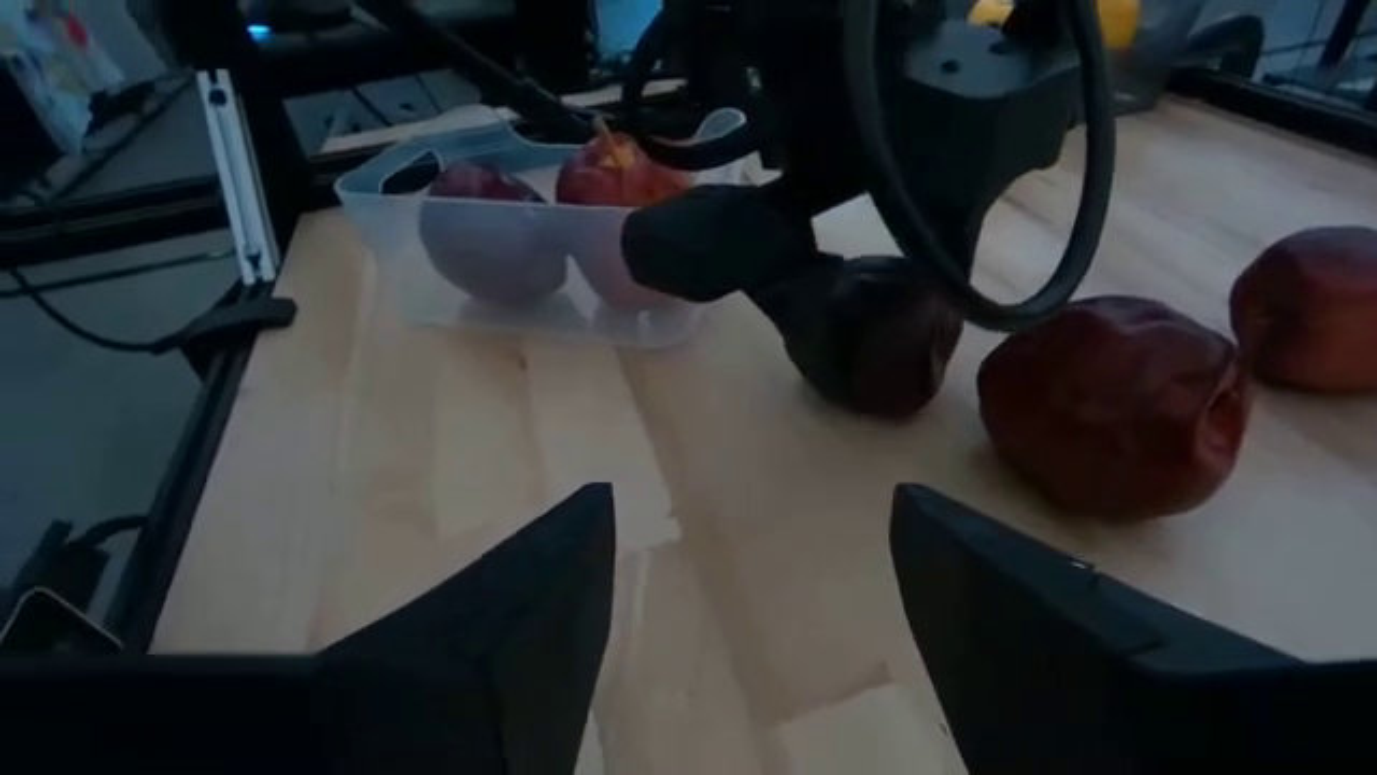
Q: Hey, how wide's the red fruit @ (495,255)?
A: roughly 7.7 centimetres
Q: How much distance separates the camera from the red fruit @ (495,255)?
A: It's about 34.6 centimetres away.
